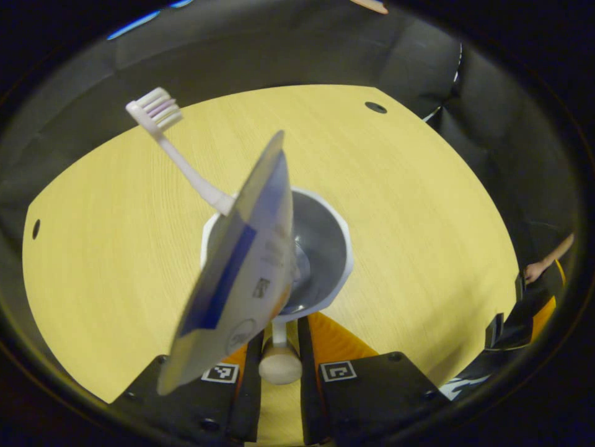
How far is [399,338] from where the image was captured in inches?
7.38

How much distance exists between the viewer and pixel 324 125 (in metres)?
0.308

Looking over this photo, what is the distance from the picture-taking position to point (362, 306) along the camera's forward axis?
201 millimetres

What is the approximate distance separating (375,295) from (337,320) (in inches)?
2.21

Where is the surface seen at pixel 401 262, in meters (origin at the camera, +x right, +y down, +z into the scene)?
(0.137, 0.056, 0.228)

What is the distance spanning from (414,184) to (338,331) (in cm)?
29.1

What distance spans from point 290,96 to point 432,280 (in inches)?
17.95

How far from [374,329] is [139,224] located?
0.326 meters

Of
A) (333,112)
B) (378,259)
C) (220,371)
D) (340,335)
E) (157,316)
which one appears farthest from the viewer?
(333,112)

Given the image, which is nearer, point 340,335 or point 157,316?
point 340,335

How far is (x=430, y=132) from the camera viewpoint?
374 millimetres

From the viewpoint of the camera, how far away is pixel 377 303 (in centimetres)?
20.4

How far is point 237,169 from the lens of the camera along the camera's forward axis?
0.244m

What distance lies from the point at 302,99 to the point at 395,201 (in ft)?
0.976

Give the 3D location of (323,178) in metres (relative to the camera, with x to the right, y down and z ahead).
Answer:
(0.035, -0.068, 0.258)

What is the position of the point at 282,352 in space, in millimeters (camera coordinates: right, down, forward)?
(-6, 71, 77)

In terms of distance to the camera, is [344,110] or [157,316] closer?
[157,316]

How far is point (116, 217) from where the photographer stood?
0.190m

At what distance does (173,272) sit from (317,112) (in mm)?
378

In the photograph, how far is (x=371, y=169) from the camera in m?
0.278

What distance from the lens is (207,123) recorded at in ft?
0.908

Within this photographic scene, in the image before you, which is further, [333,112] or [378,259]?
[333,112]

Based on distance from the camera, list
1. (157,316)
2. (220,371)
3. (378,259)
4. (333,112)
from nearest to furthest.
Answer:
(220,371) < (157,316) < (378,259) < (333,112)
